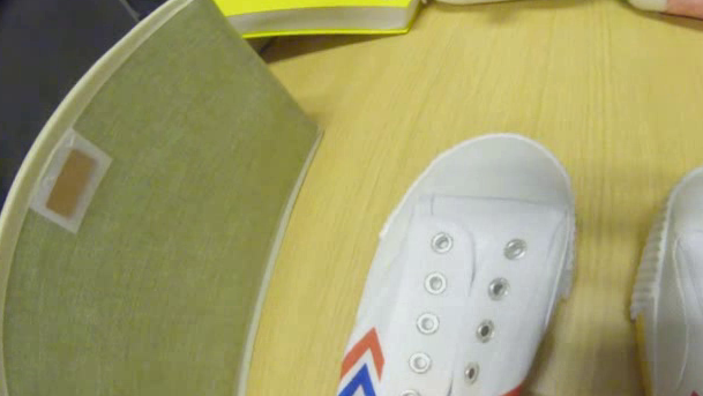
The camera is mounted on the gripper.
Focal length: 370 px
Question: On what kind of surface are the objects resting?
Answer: A light wooden tabletop

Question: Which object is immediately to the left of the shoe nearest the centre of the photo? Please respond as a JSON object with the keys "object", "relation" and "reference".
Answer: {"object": "greenish fabric-like object with a pale rim", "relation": "to the left of", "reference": "white shoe nearest the centre"}

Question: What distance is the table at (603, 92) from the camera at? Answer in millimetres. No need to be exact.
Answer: Roughly 198 millimetres

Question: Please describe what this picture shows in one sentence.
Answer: The picture shows a white canvas shoe with metal eyelets and red and blue markings, part of a second white shoe to its right, a greenish fabric-like object with a pale rim to its left, and a bright yellow object at the top, all on a light wood-grain surface.

